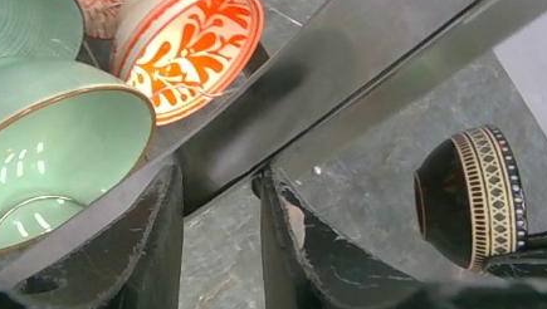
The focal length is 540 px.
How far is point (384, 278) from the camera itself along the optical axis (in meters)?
0.078

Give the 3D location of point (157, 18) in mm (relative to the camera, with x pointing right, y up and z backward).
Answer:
(-70, 82, -315)

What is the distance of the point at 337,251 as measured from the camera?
9.0cm

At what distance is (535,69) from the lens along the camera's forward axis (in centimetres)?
80.5

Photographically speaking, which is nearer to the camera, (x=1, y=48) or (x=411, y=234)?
(x=1, y=48)

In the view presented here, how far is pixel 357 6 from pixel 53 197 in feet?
0.756

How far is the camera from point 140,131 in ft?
0.959

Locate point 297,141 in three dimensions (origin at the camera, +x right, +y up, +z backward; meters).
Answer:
(0.005, 0.003, -0.125)

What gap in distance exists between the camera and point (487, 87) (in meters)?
0.751

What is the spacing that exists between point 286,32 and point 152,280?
501mm

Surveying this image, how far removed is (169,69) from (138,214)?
26.1 centimetres

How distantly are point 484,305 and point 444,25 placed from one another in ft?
0.244

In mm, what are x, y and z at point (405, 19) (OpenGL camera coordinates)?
(25, 26, -104)

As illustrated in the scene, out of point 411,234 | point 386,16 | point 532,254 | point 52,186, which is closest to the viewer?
point 386,16

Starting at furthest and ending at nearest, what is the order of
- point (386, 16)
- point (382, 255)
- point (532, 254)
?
1. point (382, 255)
2. point (532, 254)
3. point (386, 16)

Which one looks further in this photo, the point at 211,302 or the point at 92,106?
the point at 211,302

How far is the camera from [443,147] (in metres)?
0.418

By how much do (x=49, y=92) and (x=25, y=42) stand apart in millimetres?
69

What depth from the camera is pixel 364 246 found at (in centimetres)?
49.6

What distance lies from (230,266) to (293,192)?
0.298 meters

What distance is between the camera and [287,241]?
9.4 cm

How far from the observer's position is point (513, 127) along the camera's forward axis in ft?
2.443

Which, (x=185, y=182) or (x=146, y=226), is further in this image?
(x=185, y=182)
